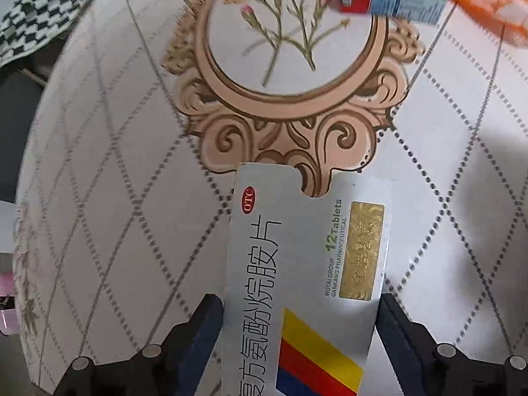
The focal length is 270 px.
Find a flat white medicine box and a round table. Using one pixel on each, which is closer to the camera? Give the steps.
Flat white medicine box: at (304, 279), depth: about 10.4 cm
Round table: at (121, 148), depth: about 18.5 cm
Compare the depths: 10.4 < 18.5
Closer: flat white medicine box
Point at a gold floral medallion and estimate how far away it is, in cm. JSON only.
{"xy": [295, 61], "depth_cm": 17.7}
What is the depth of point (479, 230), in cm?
15.8
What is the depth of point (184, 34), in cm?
18.9
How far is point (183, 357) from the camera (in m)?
0.071
